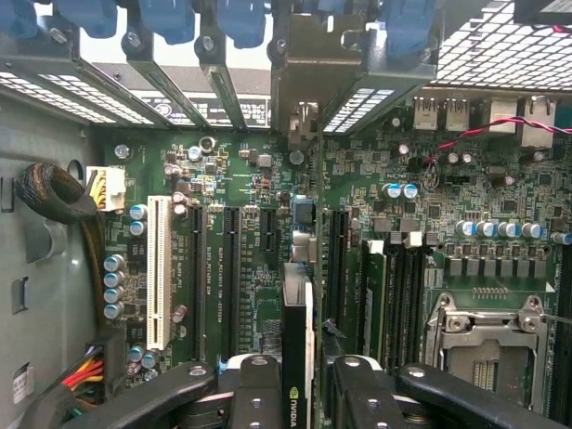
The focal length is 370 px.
Where in the image can you see the gpu?
(x=296, y=350)
Where in the image can you see the processor socket?
(x=483, y=341)
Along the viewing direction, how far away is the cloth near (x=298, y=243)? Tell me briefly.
I don't see any cloth in this image.
